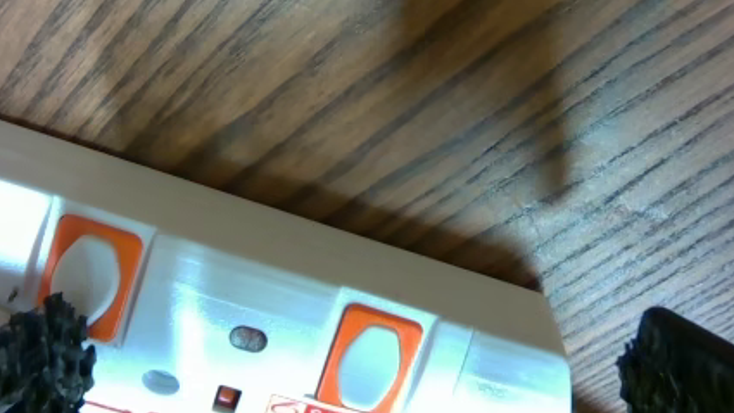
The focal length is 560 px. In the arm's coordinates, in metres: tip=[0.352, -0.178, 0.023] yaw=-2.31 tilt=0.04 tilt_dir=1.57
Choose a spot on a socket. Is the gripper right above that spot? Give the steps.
Socket: at (215, 273)
Going straight down, the gripper lands at: (367, 263)
Gap right in the image: about -0.028 m
Gap up in the image: about 0.001 m
Image right, in the arm's axes = (cos(yaw), sin(yaw)) = (cos(-2.31), sin(-2.31)) = (-0.674, -0.739)
Image up, in the arm's axes = (-sin(yaw), cos(yaw)) = (0.739, -0.674)
Move = gap right * image right + gap up * image up = -0.028 * (-0.674, -0.739) + 0.001 * (0.739, -0.674) = (0.020, 0.020) m
New position = tip + move = (0.352, -0.178) + (0.020, 0.020) = (0.372, -0.158) m
Length of the move = sqrt(0.020^2 + 0.020^2) = 0.028 m
Lined up (within 0.02 m)? 0.028 >= 0.02, so no
